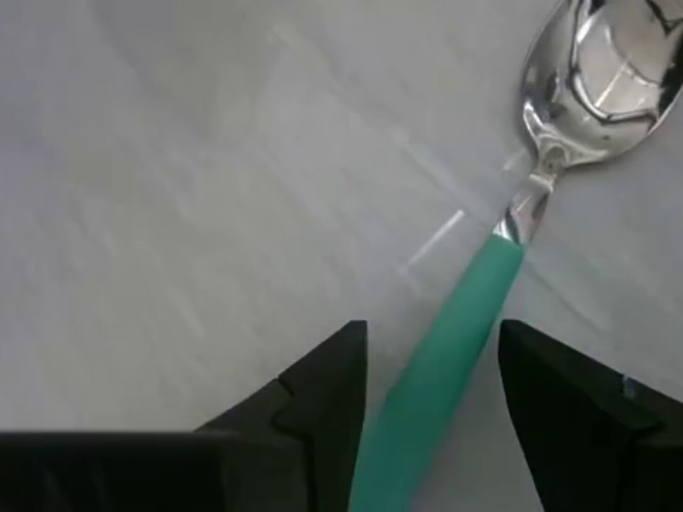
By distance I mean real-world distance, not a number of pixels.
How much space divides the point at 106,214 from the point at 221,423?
0.11 m

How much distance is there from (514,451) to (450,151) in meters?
0.08

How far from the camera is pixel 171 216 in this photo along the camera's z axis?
0.466ft

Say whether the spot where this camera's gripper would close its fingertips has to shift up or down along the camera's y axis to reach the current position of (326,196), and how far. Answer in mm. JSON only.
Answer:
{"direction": "up", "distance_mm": 36}

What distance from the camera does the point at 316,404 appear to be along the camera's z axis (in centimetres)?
6.6

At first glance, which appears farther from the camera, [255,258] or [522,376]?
[255,258]

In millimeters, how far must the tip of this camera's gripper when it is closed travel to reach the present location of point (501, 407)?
26

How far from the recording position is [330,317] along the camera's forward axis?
0.13m

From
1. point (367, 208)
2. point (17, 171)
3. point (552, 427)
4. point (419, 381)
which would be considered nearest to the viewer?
point (552, 427)

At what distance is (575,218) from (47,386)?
0.511ft

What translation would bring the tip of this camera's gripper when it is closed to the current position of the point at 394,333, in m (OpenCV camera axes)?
(-0.007, 0.002, 0.015)

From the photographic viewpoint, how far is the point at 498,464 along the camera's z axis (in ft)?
0.36

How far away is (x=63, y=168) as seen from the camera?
0.15m

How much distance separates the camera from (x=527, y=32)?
129mm

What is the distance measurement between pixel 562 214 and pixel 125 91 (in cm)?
13.9

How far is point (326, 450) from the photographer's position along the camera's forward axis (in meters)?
0.07

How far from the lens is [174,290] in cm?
13.7

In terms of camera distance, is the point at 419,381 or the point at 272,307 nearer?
the point at 419,381

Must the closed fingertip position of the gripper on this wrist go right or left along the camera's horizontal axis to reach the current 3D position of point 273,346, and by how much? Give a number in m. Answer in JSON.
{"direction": "left", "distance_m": 0.040}

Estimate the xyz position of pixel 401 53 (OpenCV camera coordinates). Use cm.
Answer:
(1.8, -6.1, 13.6)

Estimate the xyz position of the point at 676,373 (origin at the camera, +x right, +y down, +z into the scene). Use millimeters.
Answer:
(83, 29, 106)

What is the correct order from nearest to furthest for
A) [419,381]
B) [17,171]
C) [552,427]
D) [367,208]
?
[552,427] → [419,381] → [367,208] → [17,171]

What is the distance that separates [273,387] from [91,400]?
91 mm

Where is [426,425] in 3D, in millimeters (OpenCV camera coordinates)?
(20, 40, 107)

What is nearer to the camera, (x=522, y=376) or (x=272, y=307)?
(x=522, y=376)

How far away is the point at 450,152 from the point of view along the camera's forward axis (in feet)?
0.42

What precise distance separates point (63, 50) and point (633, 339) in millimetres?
195
